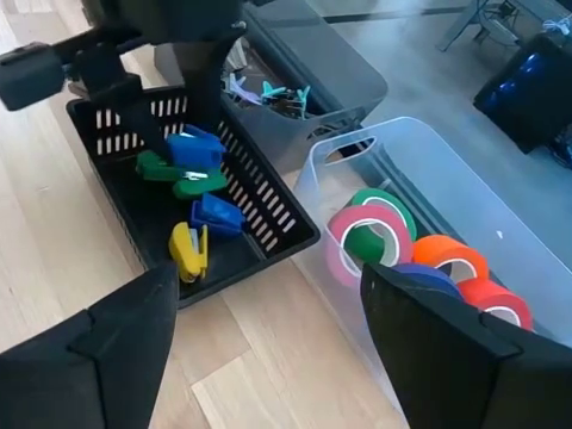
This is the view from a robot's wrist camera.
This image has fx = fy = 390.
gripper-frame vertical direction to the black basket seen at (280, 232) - down
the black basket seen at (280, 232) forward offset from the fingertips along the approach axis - 0.160 meters
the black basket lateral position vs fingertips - 0.019 meters right
